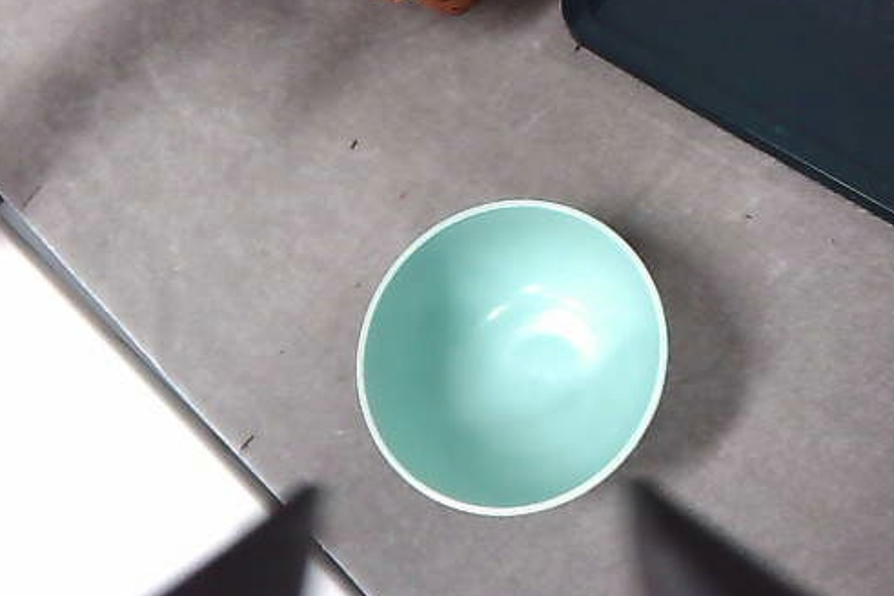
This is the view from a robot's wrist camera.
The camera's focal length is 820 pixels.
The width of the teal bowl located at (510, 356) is 11.7cm.
